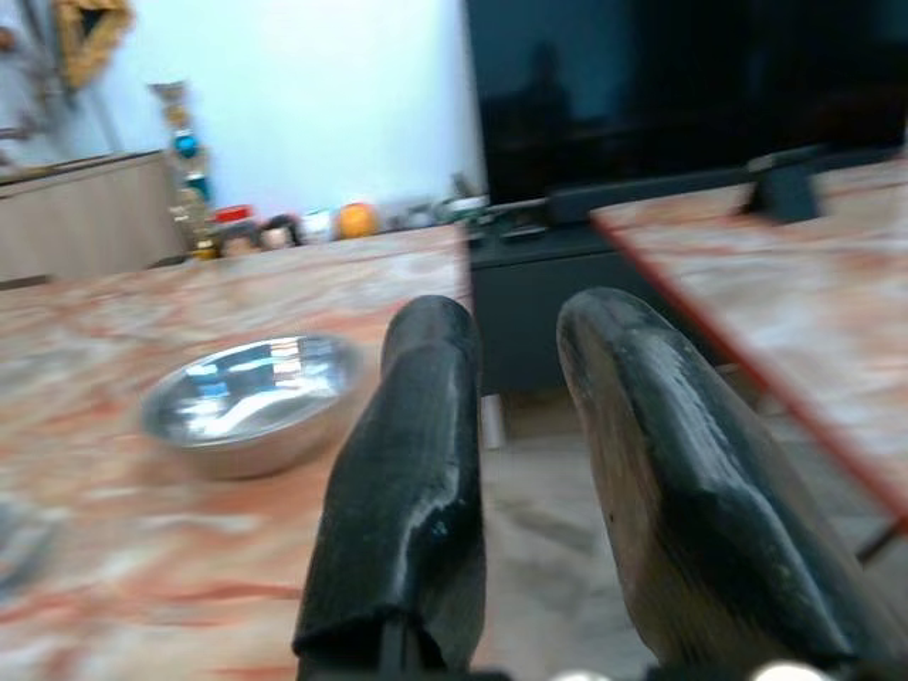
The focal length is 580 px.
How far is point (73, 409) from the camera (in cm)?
46.2
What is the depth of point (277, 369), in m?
0.403
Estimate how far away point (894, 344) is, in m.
0.365
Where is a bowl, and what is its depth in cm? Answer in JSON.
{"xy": [250, 403], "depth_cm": 39.0}
